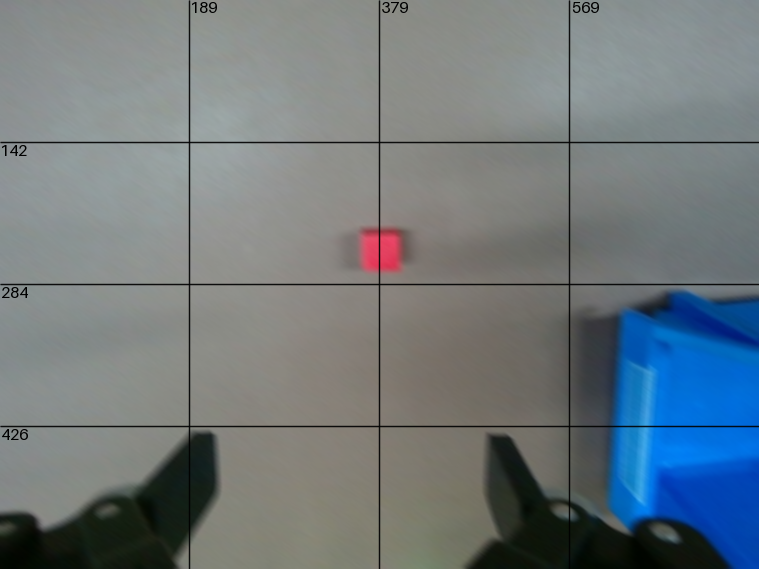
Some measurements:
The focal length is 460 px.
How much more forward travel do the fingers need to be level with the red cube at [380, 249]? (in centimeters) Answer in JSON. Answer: {"value_cm": 26.2}
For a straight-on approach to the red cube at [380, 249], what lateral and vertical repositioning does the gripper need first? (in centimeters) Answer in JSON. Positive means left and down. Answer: {"left_cm": -0.7, "down_cm": -7.6}
